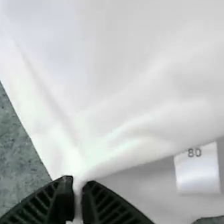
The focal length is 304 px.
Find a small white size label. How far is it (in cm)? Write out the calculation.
Position in the image: (196, 168)
Edges: (194, 147), (199, 193)
Size in the image = sqrt((199 - 194)**2 + (193 - 147)**2) = 46 px
Real size ~ 1.8 cm
Depth = focal length * real size / size in the image = 304 * 1.8 / 46 = 11.9 cm
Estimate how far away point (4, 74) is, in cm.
14.7
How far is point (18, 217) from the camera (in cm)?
10.0
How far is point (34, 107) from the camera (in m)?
0.142
